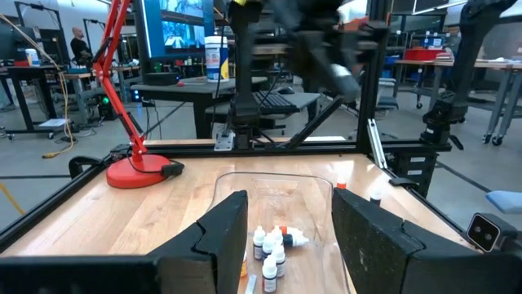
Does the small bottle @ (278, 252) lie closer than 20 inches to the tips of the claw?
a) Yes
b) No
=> a
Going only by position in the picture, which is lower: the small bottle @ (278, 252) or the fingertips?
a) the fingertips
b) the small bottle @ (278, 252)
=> b
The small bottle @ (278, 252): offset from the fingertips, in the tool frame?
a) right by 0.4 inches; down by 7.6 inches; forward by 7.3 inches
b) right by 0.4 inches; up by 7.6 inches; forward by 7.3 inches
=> a
